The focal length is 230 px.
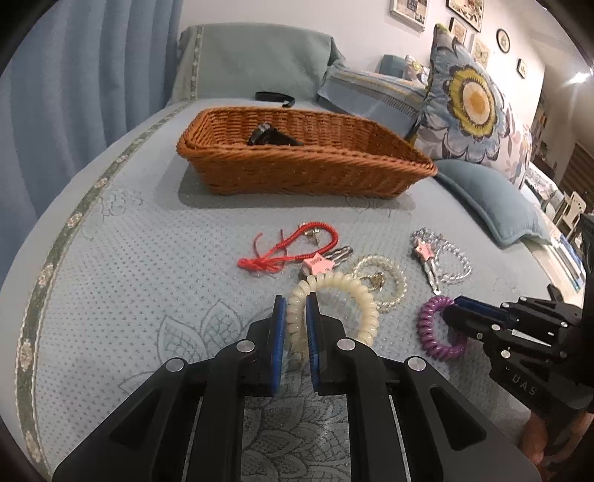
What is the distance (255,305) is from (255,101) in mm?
941

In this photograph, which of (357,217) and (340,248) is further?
(357,217)

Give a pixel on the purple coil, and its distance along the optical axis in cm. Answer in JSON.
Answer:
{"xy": [431, 326], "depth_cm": 13.9}

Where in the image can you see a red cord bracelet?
[316,237]

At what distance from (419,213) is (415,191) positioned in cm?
7.9

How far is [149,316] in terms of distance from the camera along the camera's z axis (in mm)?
121

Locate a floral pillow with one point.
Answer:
(472, 108)

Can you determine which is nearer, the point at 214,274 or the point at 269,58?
the point at 214,274

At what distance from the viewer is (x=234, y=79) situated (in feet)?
2.83

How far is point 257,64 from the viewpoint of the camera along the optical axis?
848 millimetres

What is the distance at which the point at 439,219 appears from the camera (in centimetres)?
27.0

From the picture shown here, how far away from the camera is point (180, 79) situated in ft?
2.57

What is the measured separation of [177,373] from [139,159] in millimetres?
354

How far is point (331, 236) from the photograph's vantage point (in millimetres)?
200

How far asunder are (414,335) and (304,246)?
112 millimetres

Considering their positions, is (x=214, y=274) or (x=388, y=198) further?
(x=388, y=198)

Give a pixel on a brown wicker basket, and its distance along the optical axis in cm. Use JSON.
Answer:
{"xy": [297, 174], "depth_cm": 21.5}

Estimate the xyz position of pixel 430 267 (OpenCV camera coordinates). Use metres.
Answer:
(0.126, 0.021, 0.188)

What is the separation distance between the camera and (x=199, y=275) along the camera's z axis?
0.15 m

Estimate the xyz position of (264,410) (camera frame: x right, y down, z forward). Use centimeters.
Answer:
(-1.7, 8.8, 9.7)

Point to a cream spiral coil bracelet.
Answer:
[362,297]

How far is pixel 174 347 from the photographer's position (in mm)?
111
